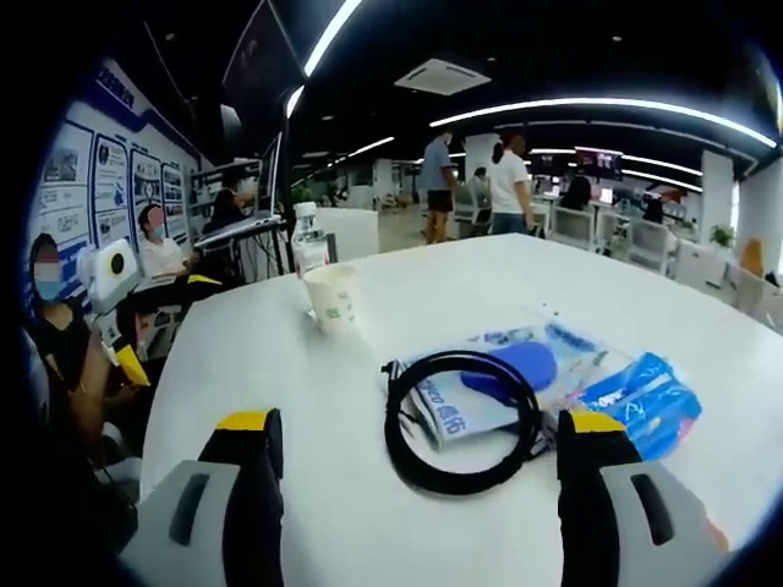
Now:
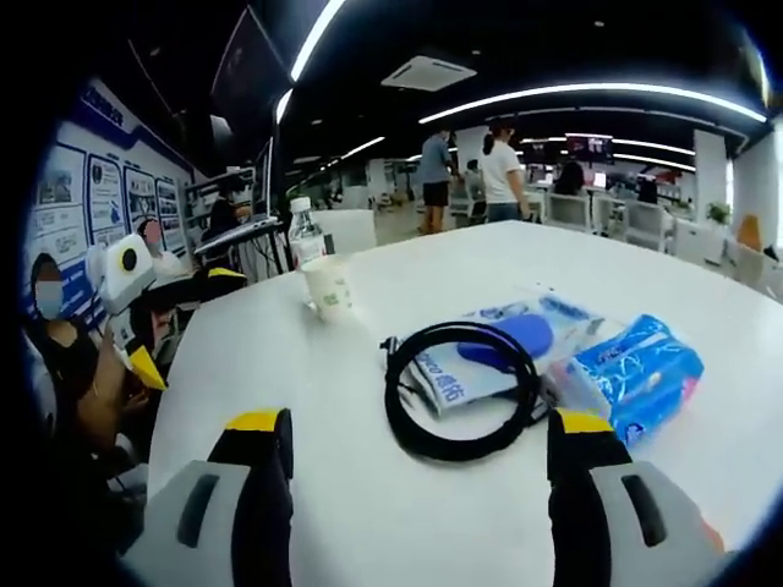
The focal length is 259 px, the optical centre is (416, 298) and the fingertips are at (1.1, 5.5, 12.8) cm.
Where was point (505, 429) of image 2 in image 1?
[505, 465]
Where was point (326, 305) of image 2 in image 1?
[327, 317]
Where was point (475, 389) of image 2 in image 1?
[477, 422]
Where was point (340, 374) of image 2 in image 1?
[339, 393]
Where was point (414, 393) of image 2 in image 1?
[415, 422]
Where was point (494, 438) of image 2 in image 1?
[493, 473]
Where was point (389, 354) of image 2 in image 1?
[391, 379]
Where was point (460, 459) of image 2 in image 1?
[459, 493]
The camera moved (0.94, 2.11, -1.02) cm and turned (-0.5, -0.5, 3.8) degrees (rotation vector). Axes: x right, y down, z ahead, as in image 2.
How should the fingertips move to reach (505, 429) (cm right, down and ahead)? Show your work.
In image 1: (505, 465)
Lens distortion: too large to triangulate
Estimated depth ≈ 16.4 cm
Right of the camera ≈ 6.5 cm
Down from the camera ≈ 9.6 cm
Offset = (right, down, depth) − fingertips = (6.5, 9.6, 16.4) − (1.1, 5.5, 12.8) = (5.4, 4.1, 3.6) cm
Between the fingers? no
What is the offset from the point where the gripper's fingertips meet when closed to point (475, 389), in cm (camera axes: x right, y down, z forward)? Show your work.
In image 1: (477, 422)
Lens distortion: too large to triangulate
Estimated depth ≈ 20.2 cm
Right of the camera ≈ 4.8 cm
Down from the camera ≈ 7.6 cm
Offset = (right, down, depth) − fingertips = (4.8, 7.6, 20.2) − (1.1, 5.5, 12.8) = (3.7, 2.1, 7.4) cm
Between the fingers? no
